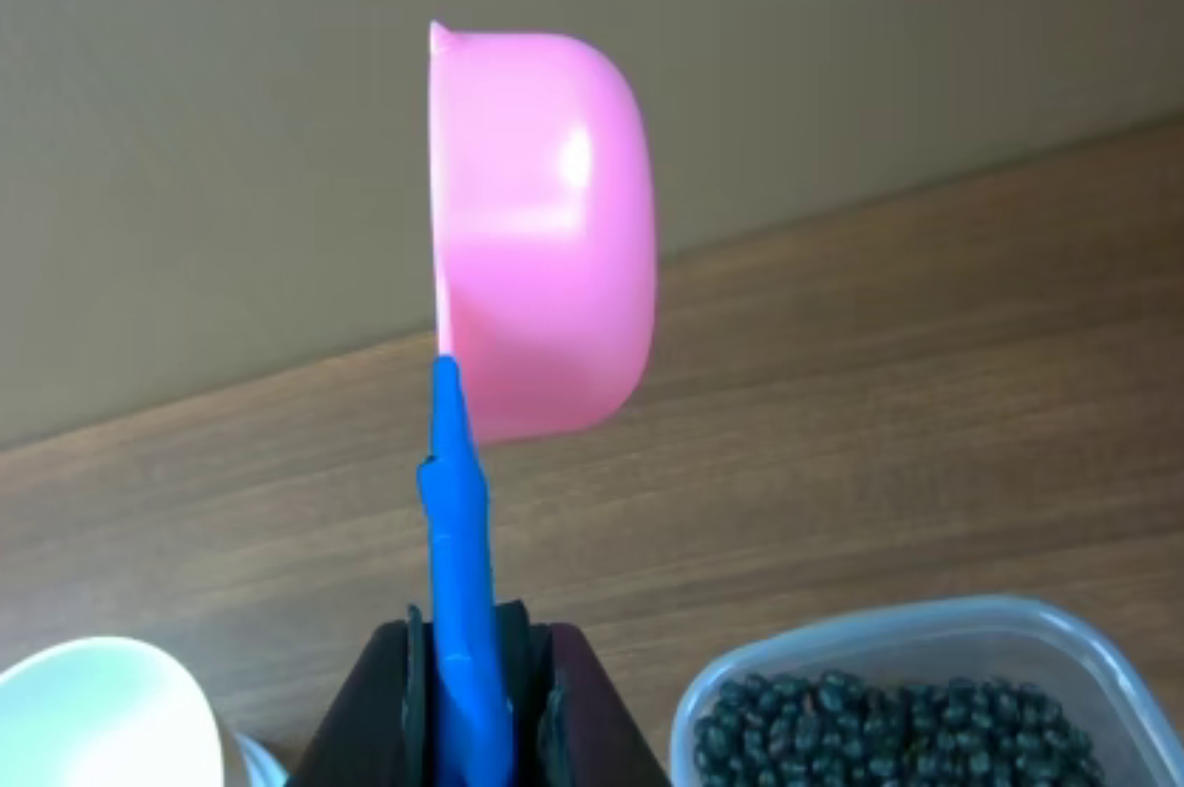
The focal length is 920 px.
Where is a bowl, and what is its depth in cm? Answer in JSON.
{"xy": [984, 635], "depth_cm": 33.7}
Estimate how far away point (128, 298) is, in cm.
59.6
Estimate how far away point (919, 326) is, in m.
0.507
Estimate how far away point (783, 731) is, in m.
0.332
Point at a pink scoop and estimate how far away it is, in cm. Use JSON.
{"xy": [542, 179], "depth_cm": 12.8}
